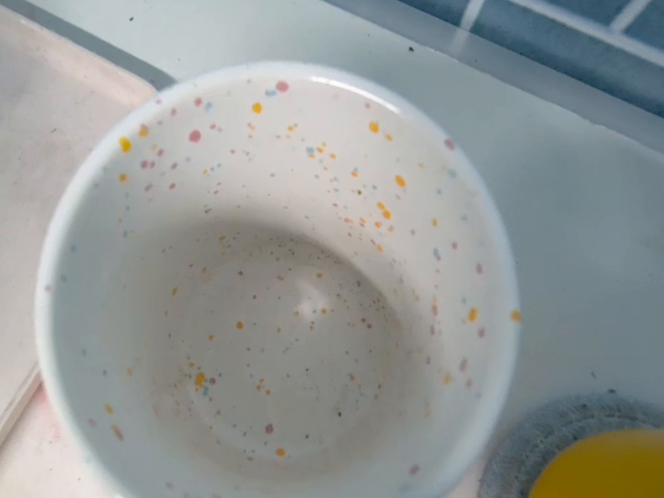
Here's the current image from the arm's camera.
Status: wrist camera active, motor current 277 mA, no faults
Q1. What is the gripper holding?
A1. Nothing that can be seen

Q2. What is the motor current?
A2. 277 mA

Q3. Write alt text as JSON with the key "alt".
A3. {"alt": "Top-down view into an empty white cup with orange, pink and blue speckles, on a pale surface near blue tiles"}

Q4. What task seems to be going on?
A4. The camera is looking down into an empty cup, perhaps to pick it up, but the task isn't clear.

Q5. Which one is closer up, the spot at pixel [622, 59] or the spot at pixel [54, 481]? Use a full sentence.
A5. Looking at the spot at pixel [622, 59] and the spot at pixel [54, 481], what sits nearer the lens is the spot at pixel [54, 481].

